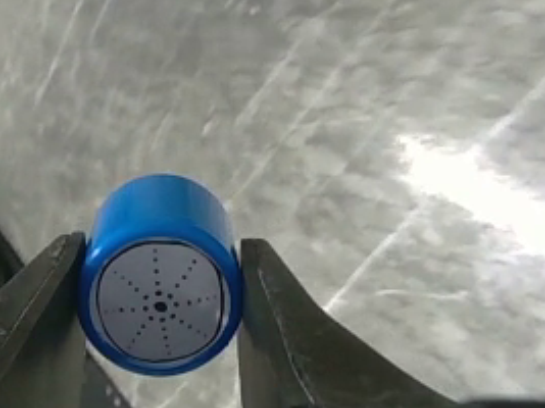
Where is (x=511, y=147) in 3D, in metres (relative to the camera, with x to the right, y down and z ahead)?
(0.087, -0.021, 0.305)

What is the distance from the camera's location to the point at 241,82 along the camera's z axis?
1.356 ft

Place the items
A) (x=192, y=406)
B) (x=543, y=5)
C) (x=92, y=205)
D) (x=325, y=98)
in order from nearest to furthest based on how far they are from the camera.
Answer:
(x=192, y=406) → (x=543, y=5) → (x=325, y=98) → (x=92, y=205)

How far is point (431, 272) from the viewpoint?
333 mm

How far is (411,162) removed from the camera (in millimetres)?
338

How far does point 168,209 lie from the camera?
0.134 meters

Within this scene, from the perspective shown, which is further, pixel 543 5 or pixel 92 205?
pixel 92 205

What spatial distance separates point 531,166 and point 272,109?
140 millimetres

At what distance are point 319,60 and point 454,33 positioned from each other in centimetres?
7.2

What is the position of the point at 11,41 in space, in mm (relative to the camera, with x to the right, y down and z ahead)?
(-208, -129, 617)

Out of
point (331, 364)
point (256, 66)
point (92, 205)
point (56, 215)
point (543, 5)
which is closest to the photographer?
point (331, 364)

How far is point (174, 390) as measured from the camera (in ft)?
0.260

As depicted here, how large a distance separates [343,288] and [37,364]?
0.288 metres

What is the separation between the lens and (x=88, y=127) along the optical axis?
53.0 centimetres

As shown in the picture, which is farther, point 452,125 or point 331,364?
point 452,125

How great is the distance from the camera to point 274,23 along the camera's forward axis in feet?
1.296

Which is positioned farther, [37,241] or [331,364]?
[37,241]

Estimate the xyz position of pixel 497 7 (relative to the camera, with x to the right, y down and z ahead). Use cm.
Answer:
(8.4, -7.4, 30.7)

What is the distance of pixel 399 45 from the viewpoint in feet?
1.116

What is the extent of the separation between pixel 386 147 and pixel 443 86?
0.122ft

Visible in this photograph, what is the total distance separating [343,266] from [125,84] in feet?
0.671

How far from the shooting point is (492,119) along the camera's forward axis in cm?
31.0

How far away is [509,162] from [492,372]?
0.079 m
